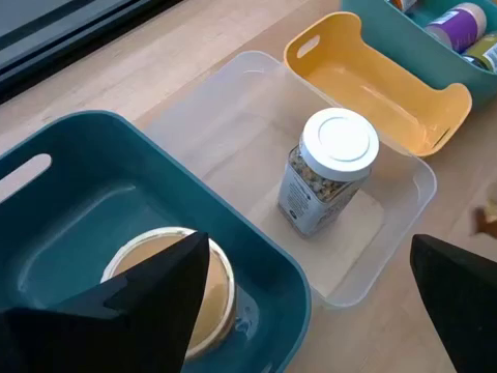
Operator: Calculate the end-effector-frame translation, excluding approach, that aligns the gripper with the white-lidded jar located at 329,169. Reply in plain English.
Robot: Move 2.2 cm to the right and 0.2 cm up to align with the white-lidded jar located at 329,169.
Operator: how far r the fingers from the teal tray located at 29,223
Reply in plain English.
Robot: The gap is 22.9 cm.
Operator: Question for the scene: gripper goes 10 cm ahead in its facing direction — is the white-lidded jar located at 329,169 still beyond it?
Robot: No.
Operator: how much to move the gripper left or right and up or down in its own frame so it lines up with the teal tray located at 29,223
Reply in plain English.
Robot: In the gripper's own frame, pointing the fingers straight at the teal tray located at 29,223 calls for a shift of 18.7 cm to the left and 5.0 cm down.
